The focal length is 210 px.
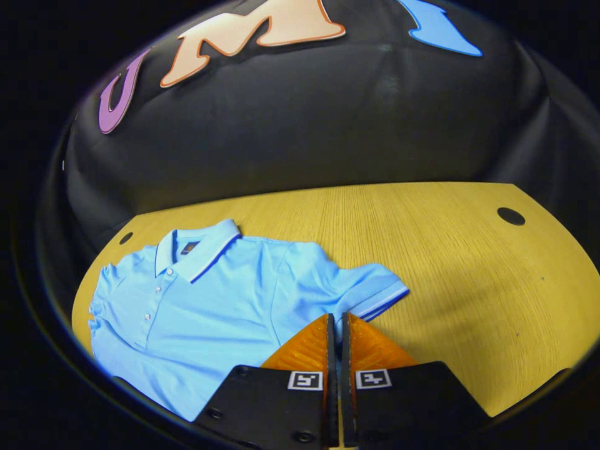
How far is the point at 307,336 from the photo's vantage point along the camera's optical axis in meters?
0.106

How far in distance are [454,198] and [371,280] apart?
25.4cm

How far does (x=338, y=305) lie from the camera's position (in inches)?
5.84

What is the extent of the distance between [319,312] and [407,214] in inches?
7.97

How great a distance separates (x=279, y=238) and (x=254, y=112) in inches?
9.82

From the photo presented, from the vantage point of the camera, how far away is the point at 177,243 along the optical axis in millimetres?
304

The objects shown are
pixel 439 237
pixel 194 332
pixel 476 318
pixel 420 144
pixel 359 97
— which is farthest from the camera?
pixel 420 144

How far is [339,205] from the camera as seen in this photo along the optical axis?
31.2cm

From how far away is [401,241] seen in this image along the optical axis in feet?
0.700

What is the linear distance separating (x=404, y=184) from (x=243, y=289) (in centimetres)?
34.2

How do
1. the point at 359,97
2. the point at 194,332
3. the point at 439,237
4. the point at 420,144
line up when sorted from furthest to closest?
the point at 420,144 > the point at 359,97 > the point at 439,237 > the point at 194,332

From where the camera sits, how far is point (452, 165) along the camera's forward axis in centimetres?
29.9

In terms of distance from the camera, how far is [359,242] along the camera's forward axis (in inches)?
9.03

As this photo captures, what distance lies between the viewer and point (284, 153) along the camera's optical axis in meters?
0.342

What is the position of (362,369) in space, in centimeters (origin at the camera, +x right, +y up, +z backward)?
(2.5, -7.8, -6.7)

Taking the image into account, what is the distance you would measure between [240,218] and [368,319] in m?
0.277

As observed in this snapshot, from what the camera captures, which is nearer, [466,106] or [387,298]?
[387,298]

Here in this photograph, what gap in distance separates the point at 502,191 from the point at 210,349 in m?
0.575

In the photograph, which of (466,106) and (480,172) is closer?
(466,106)

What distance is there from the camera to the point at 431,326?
118mm

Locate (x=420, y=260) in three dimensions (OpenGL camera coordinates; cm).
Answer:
(12.7, -4.4, -18.1)

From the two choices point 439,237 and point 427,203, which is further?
point 427,203

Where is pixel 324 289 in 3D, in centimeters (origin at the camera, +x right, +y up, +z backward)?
(2.1, -6.7, -17.5)
